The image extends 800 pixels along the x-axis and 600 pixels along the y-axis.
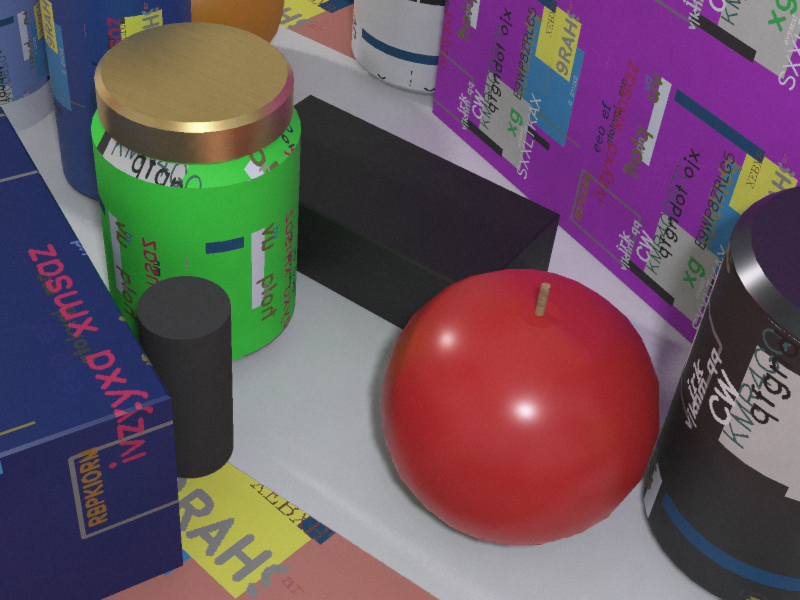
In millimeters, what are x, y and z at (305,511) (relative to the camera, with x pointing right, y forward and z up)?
(-29, 363, -65)

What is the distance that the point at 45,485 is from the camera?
0.29 metres

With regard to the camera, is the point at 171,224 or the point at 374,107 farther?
the point at 374,107

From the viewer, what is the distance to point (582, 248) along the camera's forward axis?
468 millimetres

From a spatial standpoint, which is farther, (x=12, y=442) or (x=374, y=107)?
(x=374, y=107)

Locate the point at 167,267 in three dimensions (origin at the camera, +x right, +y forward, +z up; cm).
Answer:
(-7.2, 36.8, 1.0)

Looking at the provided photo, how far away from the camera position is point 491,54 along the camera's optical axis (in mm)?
475

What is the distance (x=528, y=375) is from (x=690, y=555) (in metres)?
0.08

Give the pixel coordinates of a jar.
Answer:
(200, 171)

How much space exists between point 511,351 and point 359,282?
118 mm

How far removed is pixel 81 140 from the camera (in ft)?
1.44

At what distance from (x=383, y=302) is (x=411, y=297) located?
15 mm

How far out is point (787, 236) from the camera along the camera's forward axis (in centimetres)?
30.5

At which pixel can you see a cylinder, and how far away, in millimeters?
[192,367], 335 millimeters

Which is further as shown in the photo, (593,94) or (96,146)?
(593,94)

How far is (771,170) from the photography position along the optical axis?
372 millimetres

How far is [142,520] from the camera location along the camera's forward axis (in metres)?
0.32

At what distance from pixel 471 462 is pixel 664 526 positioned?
0.08 metres

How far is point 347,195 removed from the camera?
1.395 feet
